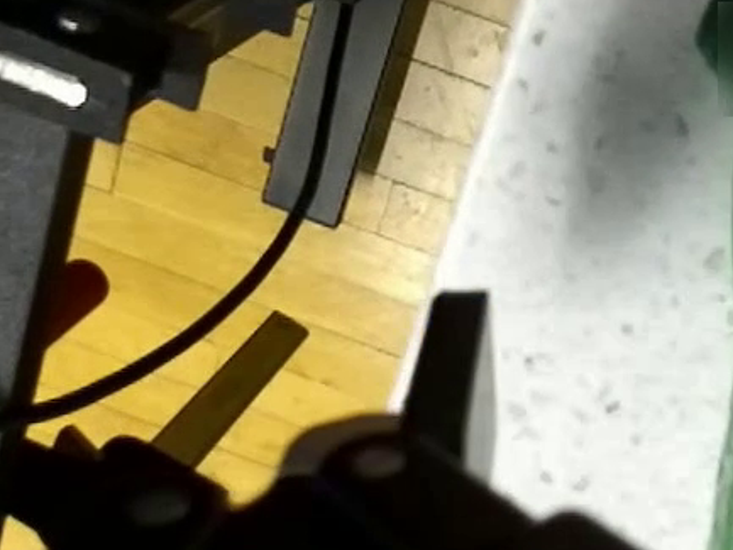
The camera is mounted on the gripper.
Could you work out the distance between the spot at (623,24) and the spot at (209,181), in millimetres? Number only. 1057
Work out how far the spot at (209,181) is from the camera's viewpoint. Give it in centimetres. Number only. 121
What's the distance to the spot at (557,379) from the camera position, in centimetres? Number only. 19
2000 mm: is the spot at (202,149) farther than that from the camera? No.
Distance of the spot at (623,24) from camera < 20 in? Yes.
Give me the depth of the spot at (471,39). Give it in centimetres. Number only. 108
